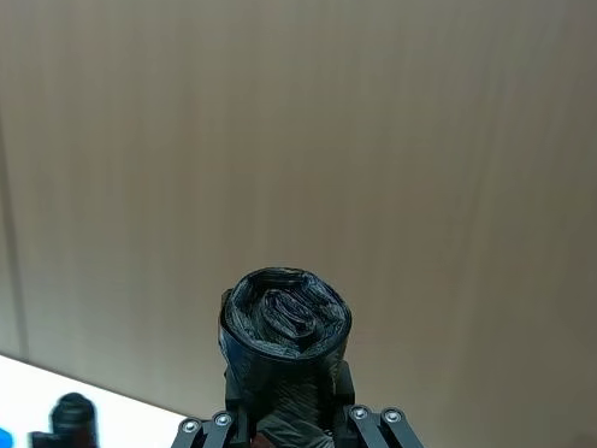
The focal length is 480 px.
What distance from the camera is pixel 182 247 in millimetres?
530

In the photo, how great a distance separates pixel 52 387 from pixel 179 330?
0.730 ft

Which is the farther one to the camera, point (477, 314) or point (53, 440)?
point (477, 314)

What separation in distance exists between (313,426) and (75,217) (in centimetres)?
51.4

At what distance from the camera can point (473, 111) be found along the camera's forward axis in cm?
40.1

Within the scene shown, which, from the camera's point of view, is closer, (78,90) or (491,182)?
(491,182)

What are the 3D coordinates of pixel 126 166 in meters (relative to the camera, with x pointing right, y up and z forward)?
(-0.193, 0.064, 0.524)

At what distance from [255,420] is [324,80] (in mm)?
351

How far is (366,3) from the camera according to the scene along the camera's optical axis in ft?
1.322

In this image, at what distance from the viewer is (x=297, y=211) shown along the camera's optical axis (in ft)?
1.560

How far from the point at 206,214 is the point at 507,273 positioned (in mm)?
301

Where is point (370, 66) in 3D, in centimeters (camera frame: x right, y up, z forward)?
(6.2, 13.7, 41.7)

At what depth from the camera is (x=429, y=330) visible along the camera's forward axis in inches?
18.37

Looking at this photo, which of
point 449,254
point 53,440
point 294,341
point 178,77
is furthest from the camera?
point 178,77

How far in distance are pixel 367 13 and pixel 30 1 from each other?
36.8 centimetres

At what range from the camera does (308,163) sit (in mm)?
458

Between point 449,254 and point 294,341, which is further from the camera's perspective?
point 449,254

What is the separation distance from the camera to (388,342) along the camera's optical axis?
48.4cm

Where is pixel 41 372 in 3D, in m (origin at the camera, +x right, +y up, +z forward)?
(-0.365, -0.211, 0.650)

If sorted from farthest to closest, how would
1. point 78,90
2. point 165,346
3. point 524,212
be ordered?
point 165,346 → point 78,90 → point 524,212

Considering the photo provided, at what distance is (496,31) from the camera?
37.9cm

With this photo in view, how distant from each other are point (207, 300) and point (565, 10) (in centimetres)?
42.9

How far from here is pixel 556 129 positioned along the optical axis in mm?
385
